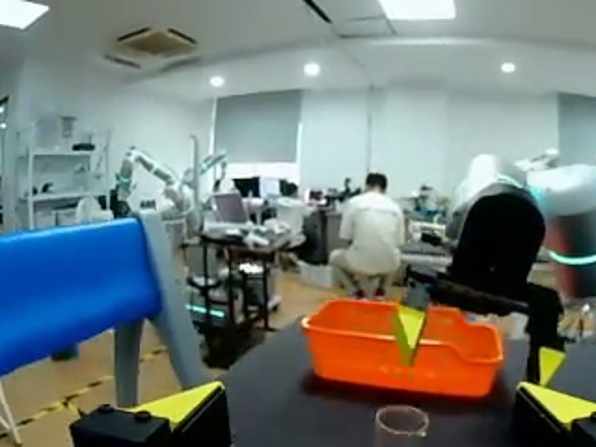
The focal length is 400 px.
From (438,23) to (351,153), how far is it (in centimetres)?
249.6

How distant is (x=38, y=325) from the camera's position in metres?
0.182

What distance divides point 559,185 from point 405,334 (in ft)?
0.956

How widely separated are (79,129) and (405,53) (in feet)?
12.684

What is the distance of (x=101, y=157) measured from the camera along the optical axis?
4.549 metres

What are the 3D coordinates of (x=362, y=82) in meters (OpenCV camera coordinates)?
(0.839, -1.964, 5.214)

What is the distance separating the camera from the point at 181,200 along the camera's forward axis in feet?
9.286

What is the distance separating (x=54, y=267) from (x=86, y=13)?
372.1 cm

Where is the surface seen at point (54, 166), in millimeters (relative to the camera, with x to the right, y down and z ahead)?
(-2888, -686, 3991)

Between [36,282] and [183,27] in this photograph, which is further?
[183,27]

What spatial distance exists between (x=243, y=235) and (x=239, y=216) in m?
0.390

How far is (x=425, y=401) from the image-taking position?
1.592 ft

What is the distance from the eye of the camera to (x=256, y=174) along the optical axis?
19.601 feet

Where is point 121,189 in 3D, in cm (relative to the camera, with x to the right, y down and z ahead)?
(-134.9, -27.0, 280.1)

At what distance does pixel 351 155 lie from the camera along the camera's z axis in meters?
5.443

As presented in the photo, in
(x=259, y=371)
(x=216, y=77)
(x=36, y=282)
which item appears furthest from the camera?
(x=216, y=77)

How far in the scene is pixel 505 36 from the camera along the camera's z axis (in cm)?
314.0

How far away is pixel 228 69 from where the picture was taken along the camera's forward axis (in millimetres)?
4655

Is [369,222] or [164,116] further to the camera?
[164,116]

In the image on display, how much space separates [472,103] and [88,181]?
16.459 feet

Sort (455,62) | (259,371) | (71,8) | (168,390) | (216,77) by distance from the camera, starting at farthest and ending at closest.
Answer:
(216,77)
(455,62)
(71,8)
(168,390)
(259,371)

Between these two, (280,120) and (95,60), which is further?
(280,120)

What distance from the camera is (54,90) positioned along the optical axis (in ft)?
12.574
